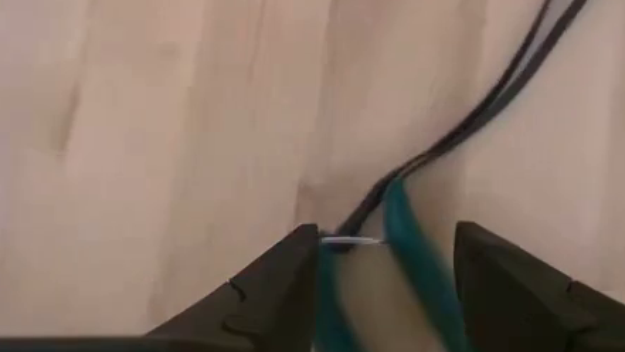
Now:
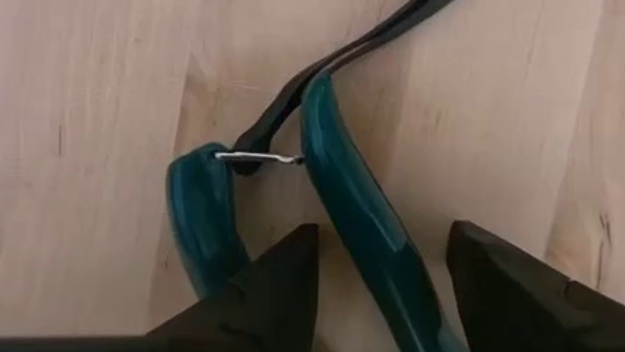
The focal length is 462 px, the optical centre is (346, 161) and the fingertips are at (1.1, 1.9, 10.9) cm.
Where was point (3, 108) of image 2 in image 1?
[175, 211]
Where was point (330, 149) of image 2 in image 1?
[407, 237]
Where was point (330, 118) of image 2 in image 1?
[404, 210]
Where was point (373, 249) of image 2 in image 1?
[449, 309]
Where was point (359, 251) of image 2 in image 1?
[433, 313]
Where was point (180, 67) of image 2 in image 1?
[295, 177]
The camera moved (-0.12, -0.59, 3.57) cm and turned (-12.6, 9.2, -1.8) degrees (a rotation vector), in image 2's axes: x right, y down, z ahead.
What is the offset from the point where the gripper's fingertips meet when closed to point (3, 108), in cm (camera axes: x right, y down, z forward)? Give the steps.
In image 1: (175, 211)
Lens distortion: small
Without the rotation = (175, 211) rotated by (12.6, -9.2, 1.8) degrees = (84, 102)
Shift in x = 84 - 3 = 81 px
Pixels from centre = 84 - 346 = -262 px
Depth = (focal length * move right - pixels from centre * move ahead) / shift = (462 * (-0.12) - (-262) * 3.57) / 81 = (-55.44 - (-935.34)) / 81 = 879.9 / 81 = 10.9 cm
Right of the camera = (x - centre x) * depth / focal length = (3 - 346) * 10.9 / 462 = -8.1 cm
Down from the camera = (y - centre y) * depth / focal length = (108 - 161) * 10.9 / 462 = -1.3 cm
From the fingertips = (right, down, depth) - fingertips = (-8.1, -1.3, 10.9) - (1.1, 1.9, 10.9) = (-9.2, -3.2, 0.0) cm
Between the fingers? no
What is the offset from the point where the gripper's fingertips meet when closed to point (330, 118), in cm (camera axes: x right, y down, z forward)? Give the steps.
In image 1: (404, 210)
Lens distortion: small
Without the rotation = (404, 210) rotated by (12.6, -9.2, 1.8) degrees = (329, 108)
Shift in y = 108 - 118 = -10 px
Pixels from centre = 108 - 161 = -53 px
Depth = (focal length * move down - pixels from centre * move ahead) / shift = (462 * (-0.59) - (-53) * 3.57) / (-10) = (-272.58 - (-189.21)) / (-10) = -83.37 / (-10) = 8.3 cm
Right of the camera = (x - centre x) * depth / focal length = (330 - 346) * 8.3 / 462 = -0.3 cm
Down from the camera = (y - centre y) * depth / focal length = (118 - 161) * 8.3 / 462 = -0.8 cm
From the fingertips = (right, down, depth) - fingertips = (-0.3, -0.8, 8.3) - (1.1, 1.9, 10.9) = (-1.4, -2.7, -2.6) cm
Between the fingers? no
